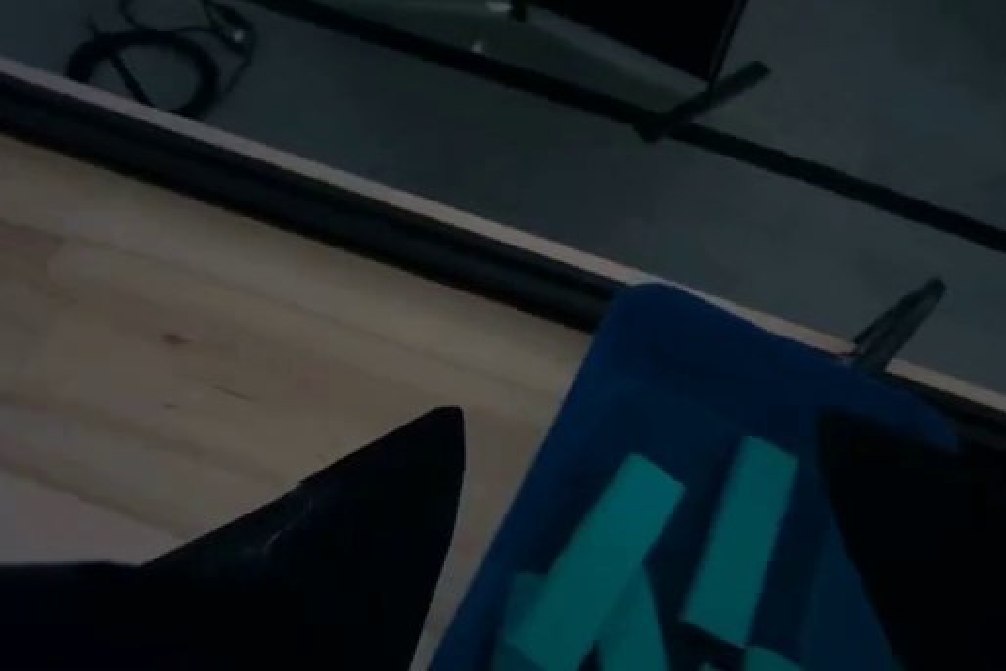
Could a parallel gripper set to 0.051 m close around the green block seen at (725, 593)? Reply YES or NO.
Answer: YES.
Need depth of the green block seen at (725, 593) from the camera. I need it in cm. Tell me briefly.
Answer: The camera is separated from the green block seen at (725, 593) by 22.7 cm.
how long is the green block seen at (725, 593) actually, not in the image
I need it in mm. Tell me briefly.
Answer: The longest measurement of the green block seen at (725, 593) is around 74 mm.
